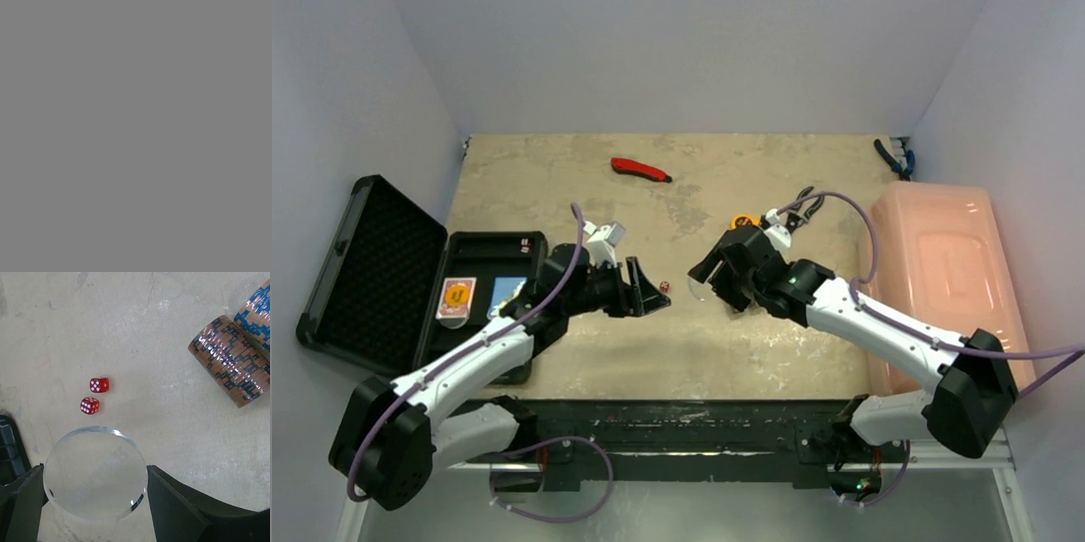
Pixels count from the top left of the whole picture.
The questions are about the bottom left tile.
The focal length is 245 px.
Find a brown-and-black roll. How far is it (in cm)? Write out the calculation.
Position in the image: (235, 361)
Opposite edges: (205, 327), (262, 394)
Span in pixels = √((262 − 205)² + (394 − 327)²) = 88 px
Actual span ≈ 6.8 cm
Depth = focal length × actual span ÷ span in pixels = 245 × 6.8 ÷ 88 = 18.9 cm
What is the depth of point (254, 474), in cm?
23.1
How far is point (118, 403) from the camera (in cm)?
30.3
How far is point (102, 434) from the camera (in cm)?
13.9
